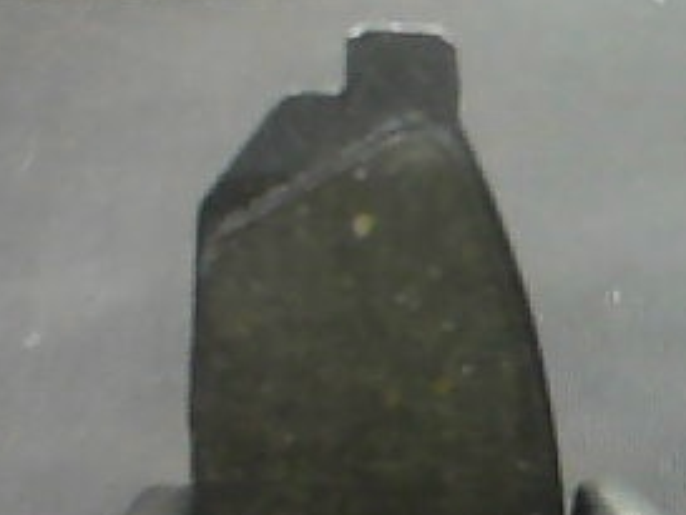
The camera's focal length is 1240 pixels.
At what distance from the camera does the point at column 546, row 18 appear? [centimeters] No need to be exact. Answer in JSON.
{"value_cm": 90}
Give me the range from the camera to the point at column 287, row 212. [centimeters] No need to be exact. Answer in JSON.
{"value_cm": 14}
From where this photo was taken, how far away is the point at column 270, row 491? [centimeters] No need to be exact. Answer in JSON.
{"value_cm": 12}
